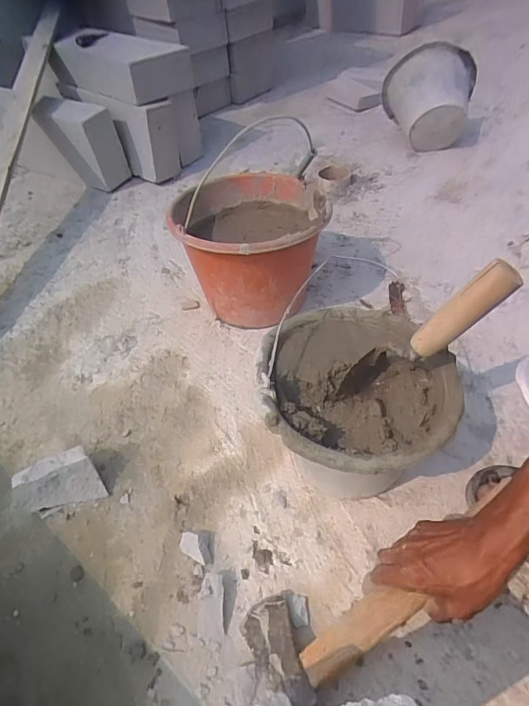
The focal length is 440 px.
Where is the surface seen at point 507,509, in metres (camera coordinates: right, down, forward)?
(0.221, 0.142, 0.404)

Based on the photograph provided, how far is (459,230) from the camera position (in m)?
1.012

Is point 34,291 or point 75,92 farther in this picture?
point 75,92

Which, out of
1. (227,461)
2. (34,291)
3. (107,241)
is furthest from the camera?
(107,241)

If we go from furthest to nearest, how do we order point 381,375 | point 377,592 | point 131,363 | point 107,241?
point 107,241 → point 131,363 → point 381,375 → point 377,592

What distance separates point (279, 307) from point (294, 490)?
33.6cm

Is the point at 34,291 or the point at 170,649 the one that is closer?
the point at 170,649

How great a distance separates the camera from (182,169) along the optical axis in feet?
4.561

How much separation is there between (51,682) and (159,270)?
0.783 metres

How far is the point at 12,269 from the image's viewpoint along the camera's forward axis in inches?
43.48

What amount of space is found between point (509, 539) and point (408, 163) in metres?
1.120

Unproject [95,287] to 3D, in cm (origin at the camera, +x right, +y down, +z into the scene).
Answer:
(-38.7, -14.9, 101.6)

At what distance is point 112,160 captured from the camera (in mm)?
1313

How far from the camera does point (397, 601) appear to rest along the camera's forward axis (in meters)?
0.441

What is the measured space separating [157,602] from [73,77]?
1536mm

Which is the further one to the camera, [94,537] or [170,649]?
[94,537]

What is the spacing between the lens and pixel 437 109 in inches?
47.63

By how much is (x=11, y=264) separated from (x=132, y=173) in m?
0.470

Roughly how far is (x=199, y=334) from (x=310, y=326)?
311 mm

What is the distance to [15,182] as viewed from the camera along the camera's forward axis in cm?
146.7

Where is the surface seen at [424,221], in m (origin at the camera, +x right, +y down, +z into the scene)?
(0.384, -0.314, 1.067)

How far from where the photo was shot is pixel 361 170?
1261mm

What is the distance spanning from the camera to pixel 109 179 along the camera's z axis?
134.5 centimetres
